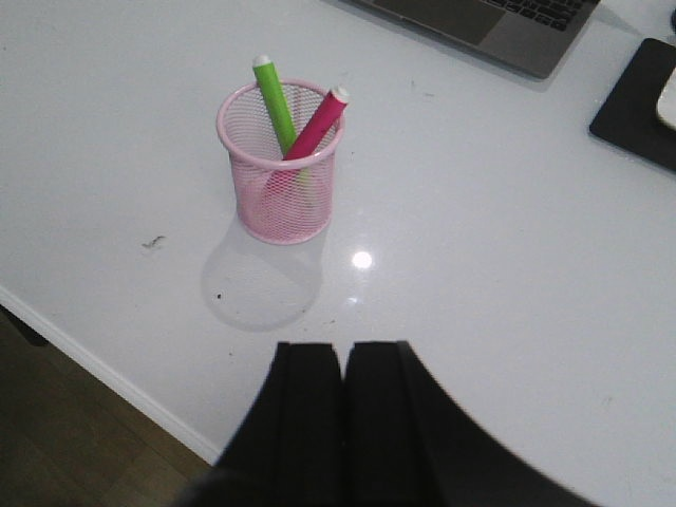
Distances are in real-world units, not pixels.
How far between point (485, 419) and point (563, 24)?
0.474 metres

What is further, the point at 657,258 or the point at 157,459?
the point at 157,459

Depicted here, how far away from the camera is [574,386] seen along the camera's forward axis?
36.7 cm

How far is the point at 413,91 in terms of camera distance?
0.539 m

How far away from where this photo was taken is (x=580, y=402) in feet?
1.183

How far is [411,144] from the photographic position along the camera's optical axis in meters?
0.495

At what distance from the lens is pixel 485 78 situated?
556 millimetres

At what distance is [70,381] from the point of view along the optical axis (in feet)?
3.760

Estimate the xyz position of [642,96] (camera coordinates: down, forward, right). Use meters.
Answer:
(-0.151, 0.546, 0.321)

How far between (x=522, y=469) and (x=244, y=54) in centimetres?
55.2

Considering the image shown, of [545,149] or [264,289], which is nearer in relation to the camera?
[264,289]

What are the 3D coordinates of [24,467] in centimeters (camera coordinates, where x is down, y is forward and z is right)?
(45.1, 104.4, -61.8)

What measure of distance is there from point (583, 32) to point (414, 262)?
0.396 meters

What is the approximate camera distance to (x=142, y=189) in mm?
448

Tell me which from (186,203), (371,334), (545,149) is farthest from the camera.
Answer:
(545,149)

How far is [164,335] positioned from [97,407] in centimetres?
88.4

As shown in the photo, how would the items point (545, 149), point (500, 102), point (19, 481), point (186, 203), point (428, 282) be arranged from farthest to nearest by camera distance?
point (19, 481)
point (500, 102)
point (545, 149)
point (186, 203)
point (428, 282)

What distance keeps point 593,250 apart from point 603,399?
0.128 m

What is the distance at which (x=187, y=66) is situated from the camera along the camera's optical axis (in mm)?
545

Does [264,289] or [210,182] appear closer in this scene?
[264,289]

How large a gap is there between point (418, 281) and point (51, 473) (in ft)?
3.245

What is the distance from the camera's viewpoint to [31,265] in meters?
0.402

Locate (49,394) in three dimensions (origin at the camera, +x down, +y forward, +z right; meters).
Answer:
(0.329, 1.129, -0.614)
